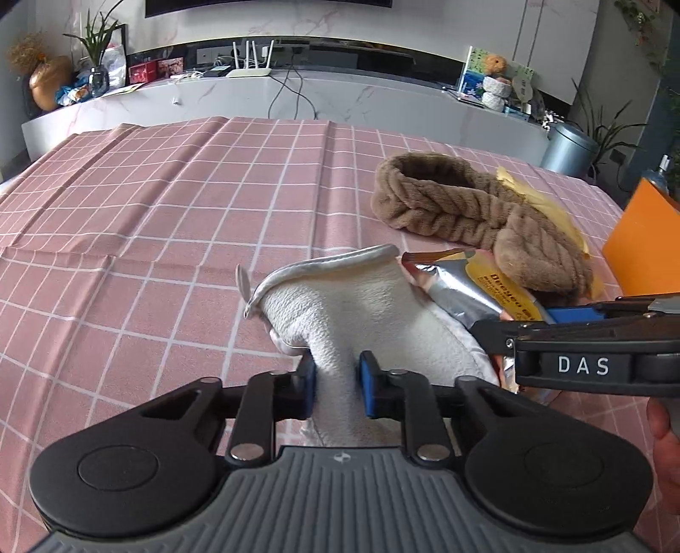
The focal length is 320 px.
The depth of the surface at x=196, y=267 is 211 millimetres.
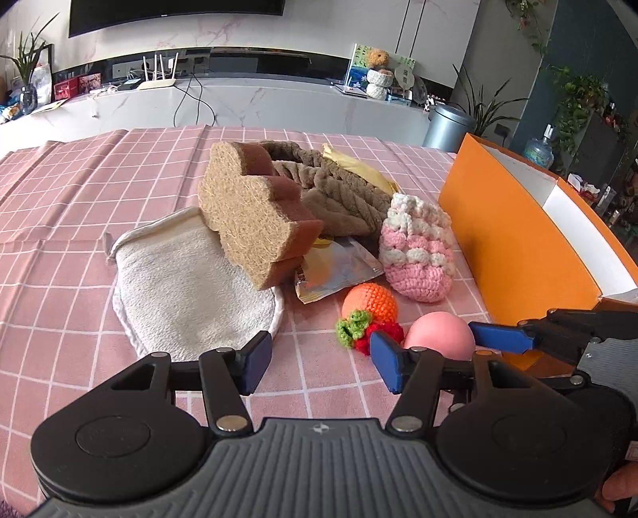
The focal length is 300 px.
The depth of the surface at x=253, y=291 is 232 millimetres.
